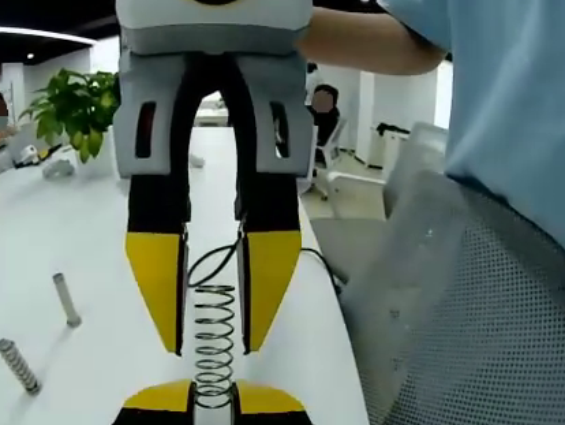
In this picture, how far from the camera is pixel 26,81 in millimetres? Roughly is fine. Leave out the unit. -> 3909
Estimate how far the bare pin at 66,299 lies from pixel 298,354 in the physical scene. Report lengths in millimetres. Roughly is fine. Leave out the unit. -> 217
Compare pixel 264,144 with the bare pin at 66,299: which one is closer to the camera? -> pixel 264,144
